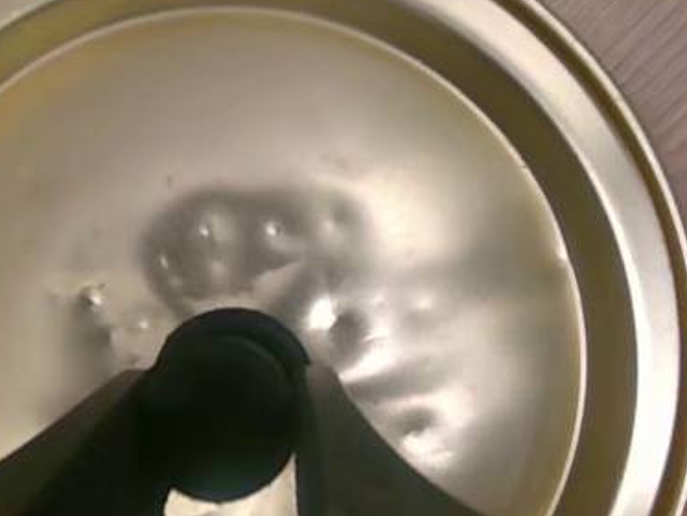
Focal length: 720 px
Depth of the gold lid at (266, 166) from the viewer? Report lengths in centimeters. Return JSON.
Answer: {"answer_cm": 14}
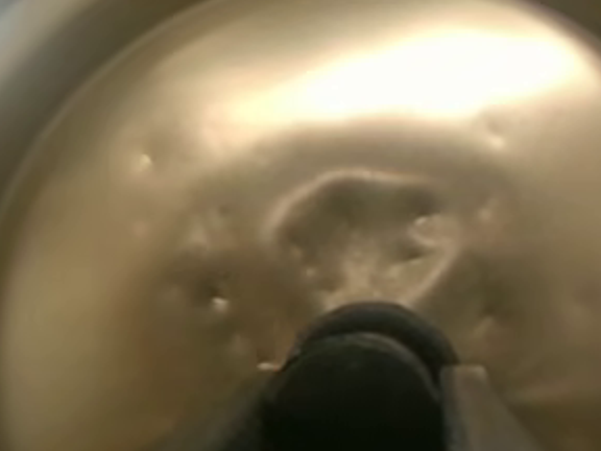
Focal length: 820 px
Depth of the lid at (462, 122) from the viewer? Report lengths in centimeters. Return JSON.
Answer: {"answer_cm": 14}
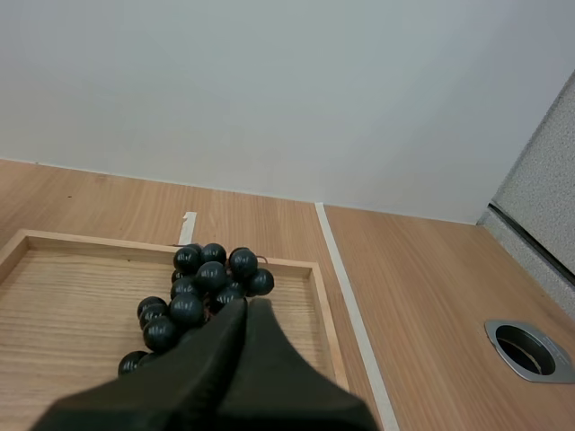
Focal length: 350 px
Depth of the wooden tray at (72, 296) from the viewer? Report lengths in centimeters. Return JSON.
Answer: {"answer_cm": 26}
